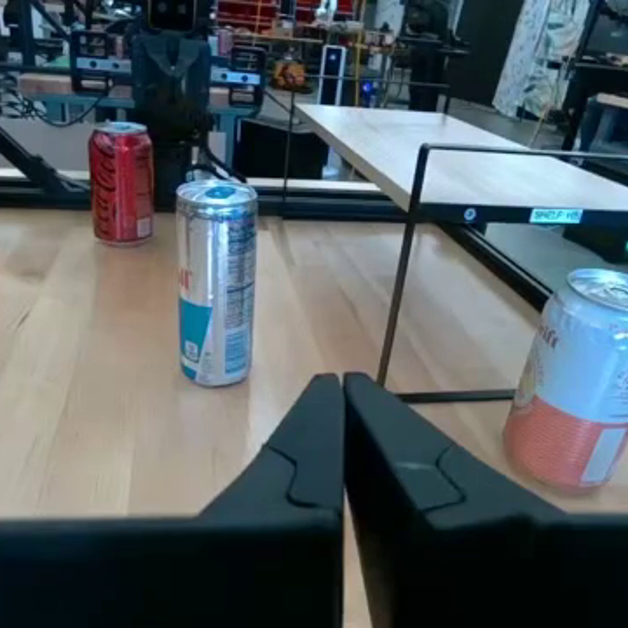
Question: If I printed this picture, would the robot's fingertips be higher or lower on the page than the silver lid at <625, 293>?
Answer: lower

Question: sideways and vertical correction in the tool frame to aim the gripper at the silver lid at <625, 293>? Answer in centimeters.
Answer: right 17.0; down 3.9

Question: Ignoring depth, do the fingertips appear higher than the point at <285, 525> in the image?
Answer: yes

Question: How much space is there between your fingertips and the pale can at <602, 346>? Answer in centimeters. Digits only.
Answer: 23.8

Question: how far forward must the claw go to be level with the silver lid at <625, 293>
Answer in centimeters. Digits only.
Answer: 18.7

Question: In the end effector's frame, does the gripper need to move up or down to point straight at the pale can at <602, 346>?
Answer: down

